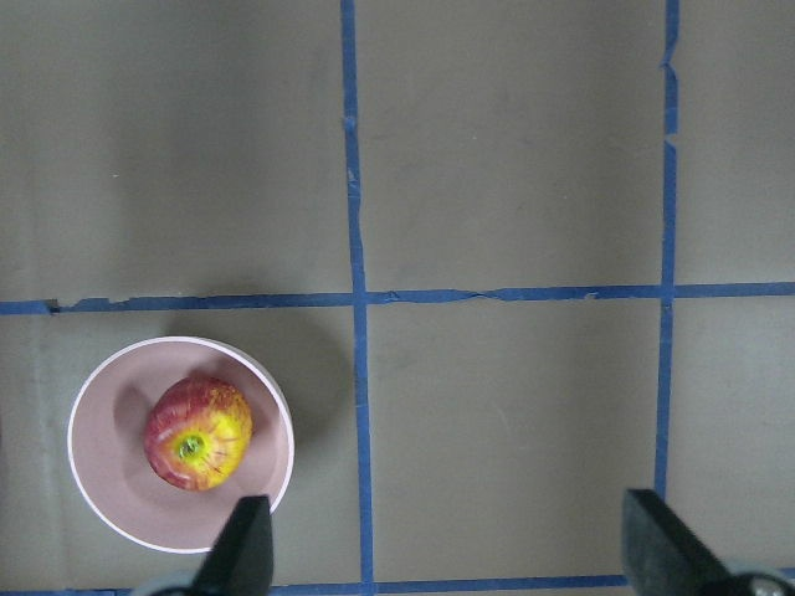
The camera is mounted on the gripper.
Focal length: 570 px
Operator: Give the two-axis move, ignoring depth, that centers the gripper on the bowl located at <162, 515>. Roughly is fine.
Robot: I'd say 18 centimeters to the left and 12 centimeters down.
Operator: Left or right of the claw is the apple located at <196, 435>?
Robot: Left, that's it.
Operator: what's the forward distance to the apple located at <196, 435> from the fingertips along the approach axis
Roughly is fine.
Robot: 23 centimeters or so.
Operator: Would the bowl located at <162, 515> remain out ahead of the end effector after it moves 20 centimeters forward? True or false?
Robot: true
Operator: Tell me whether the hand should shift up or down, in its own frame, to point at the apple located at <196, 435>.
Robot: To aim directly at the apple located at <196, 435>, the end effector must shift, in its own frame, down.
